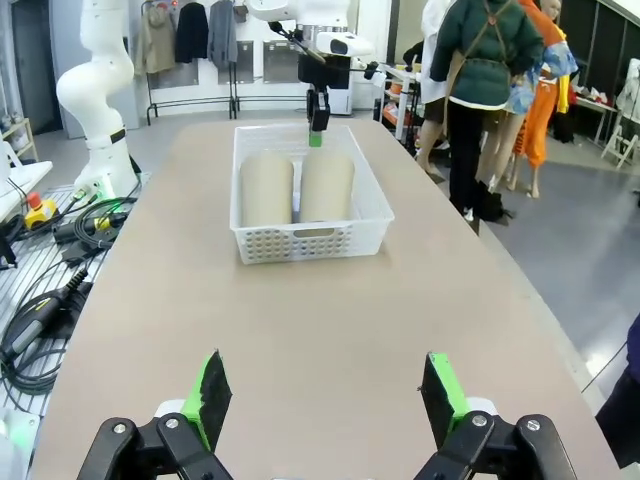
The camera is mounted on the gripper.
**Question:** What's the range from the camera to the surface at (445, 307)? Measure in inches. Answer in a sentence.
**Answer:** The camera is 17.3 in from the surface at (445, 307).

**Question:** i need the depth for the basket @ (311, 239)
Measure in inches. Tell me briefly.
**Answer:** Estimated at 18.4 in.

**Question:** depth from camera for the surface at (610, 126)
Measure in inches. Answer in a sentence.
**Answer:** The depth is 157.7 in.

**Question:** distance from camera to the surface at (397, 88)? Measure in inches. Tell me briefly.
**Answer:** Somewhere near 116.0 in.

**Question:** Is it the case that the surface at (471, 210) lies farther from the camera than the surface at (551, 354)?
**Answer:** Yes

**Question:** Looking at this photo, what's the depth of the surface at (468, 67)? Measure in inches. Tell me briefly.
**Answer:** 61.1 in.

